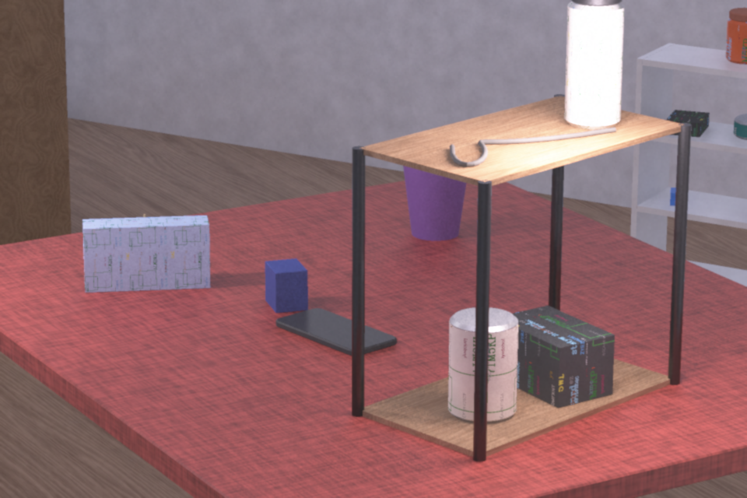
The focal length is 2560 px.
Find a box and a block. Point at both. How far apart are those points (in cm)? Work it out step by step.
Box: pixel (146, 254), depth ≈ 319.5 cm
Block: pixel (286, 285), depth ≈ 312.2 cm
Offset across the image ≈ 18.1 cm
Depth offset = 319.5 - 312.2 = 7.3 cm
Straight-line distance = sqrt(offset across the image^2 + depth offset^2) = sqrt(18.1^2 + 7.3^2) = 19.5 cm
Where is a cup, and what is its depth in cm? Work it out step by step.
Location: (433, 205)
Edges: (408, 202), (462, 210)
Size in pixels = sqrt((462 - 408)^2 + (210 - 202)^2) = 55 px
True size ≈ 7.2 cm
Depth = focal length * true size / size in pixels = 2560 * 7.2 / 55 = 335.1 cm
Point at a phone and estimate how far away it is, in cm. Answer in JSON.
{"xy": [332, 331], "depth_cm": 304.4}
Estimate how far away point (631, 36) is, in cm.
647.3
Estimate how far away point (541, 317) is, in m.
2.880
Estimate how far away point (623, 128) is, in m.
2.796
